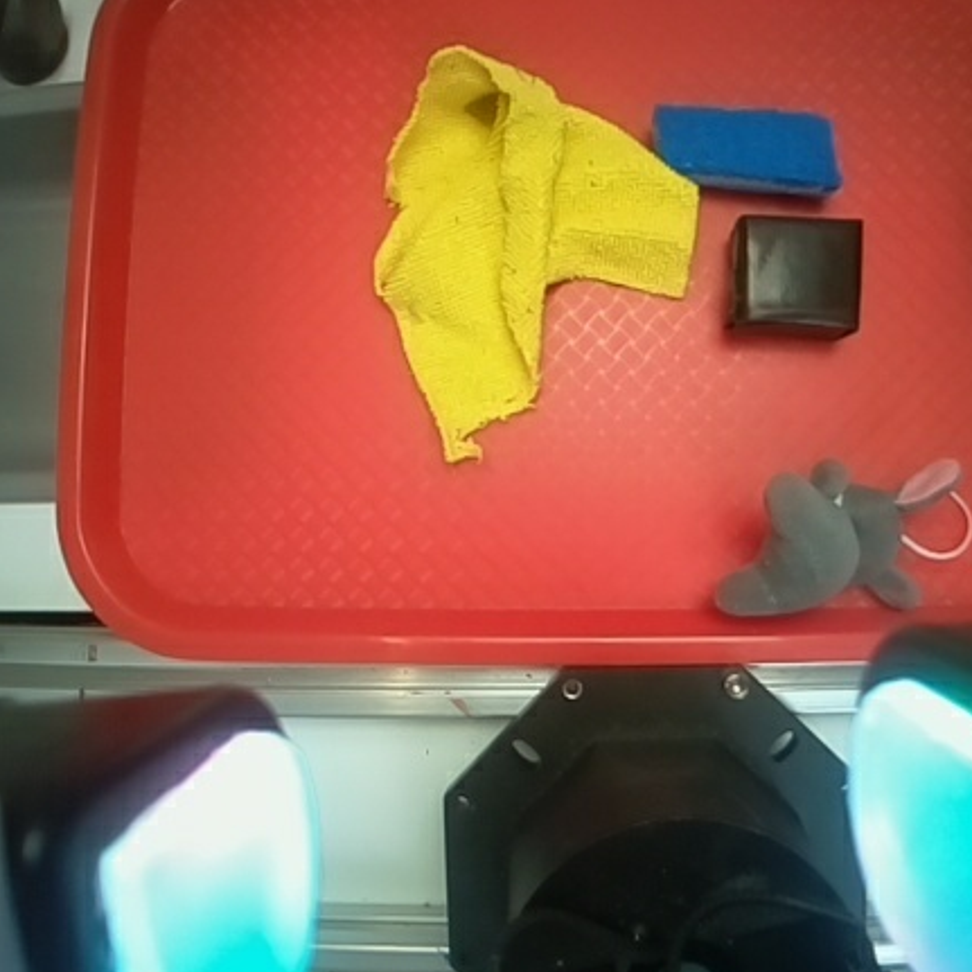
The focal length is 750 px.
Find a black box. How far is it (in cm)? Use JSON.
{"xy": [794, 276], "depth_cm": 27.3}
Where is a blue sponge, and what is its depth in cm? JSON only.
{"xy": [747, 147], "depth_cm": 28.2}
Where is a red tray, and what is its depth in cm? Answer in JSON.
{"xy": [246, 580], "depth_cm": 28.9}
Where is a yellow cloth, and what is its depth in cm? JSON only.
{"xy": [510, 237], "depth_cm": 27.2}
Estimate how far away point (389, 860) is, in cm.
28.8
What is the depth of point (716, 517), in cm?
29.2
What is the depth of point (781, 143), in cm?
28.2
